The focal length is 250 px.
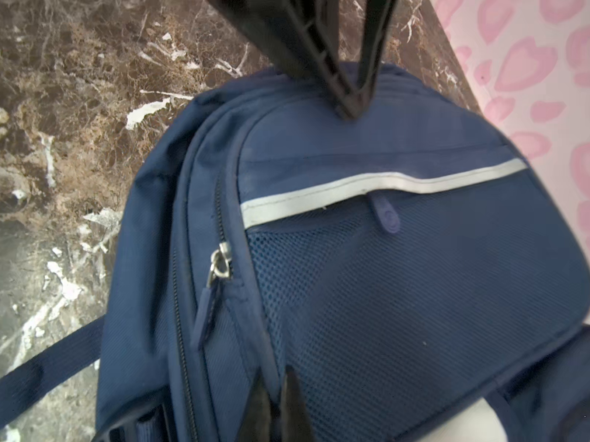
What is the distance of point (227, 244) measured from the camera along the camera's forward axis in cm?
10.3

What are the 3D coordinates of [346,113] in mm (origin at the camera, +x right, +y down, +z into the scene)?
(27, -54, 137)

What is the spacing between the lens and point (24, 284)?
15.2 centimetres

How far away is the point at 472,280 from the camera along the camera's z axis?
0.149m

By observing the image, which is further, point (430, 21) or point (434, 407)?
point (430, 21)

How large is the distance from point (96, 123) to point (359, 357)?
257 mm

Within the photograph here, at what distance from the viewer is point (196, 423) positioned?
0.101 m

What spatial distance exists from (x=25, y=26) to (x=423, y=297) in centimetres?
36.8

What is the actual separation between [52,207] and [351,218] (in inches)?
8.50

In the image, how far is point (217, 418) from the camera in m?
0.098

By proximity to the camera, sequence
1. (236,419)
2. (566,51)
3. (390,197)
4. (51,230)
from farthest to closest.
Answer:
(566,51) → (51,230) → (390,197) → (236,419)

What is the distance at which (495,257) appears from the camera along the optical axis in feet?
0.529

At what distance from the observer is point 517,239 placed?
0.569 ft

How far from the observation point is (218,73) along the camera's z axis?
265 mm

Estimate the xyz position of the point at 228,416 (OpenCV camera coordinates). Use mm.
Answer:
(-27, 73, 97)

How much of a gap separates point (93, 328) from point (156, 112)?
180mm

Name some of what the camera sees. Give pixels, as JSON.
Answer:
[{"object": "mesh pocket", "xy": [419, 287]}]

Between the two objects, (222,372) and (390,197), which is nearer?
(222,372)
